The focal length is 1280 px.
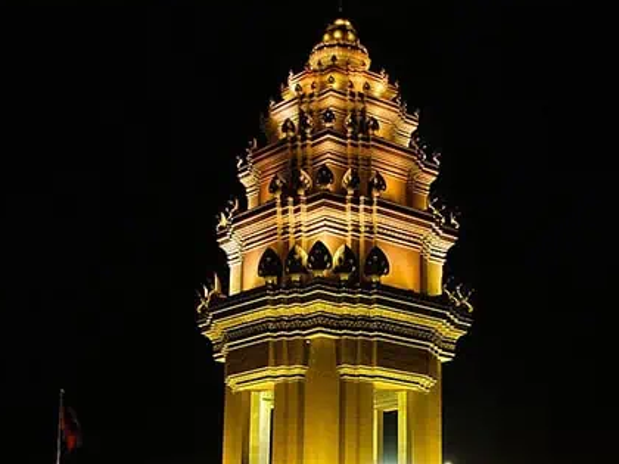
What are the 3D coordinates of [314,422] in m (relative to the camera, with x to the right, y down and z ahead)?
(0.17, 6.42, 43.19)

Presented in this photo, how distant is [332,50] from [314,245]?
8.60 m

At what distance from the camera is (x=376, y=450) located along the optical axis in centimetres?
4481

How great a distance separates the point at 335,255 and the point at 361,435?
255 inches

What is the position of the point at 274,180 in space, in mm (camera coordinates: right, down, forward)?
(-1291, -1924, 48130)

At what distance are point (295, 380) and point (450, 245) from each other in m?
8.96

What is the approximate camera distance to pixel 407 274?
155 feet

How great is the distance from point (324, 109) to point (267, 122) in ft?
10.3

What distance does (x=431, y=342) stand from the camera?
152ft

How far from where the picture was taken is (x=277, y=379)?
4476 centimetres

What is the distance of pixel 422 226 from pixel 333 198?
155 inches

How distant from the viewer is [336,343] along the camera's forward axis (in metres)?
44.3

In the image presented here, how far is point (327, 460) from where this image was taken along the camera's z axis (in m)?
42.8

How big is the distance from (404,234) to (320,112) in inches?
222

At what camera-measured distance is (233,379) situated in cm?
4643

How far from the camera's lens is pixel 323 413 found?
142 feet

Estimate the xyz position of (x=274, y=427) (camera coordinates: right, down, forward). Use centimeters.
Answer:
(-120, 681, 4445)

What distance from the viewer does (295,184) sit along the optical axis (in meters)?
47.1
